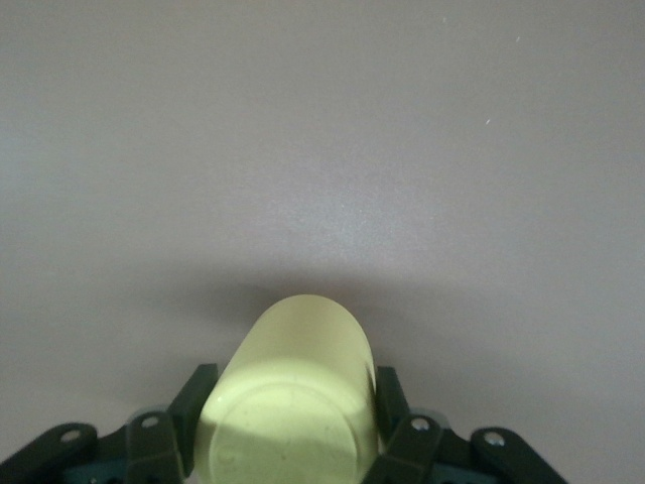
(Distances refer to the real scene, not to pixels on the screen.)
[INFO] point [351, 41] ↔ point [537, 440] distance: 10.2 inches
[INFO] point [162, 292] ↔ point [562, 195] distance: 9.6 inches
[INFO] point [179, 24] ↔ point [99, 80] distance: 2.3 inches
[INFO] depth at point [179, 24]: 9.3 inches
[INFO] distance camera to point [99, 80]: 9.3 inches
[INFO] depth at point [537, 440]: 8.8 inches
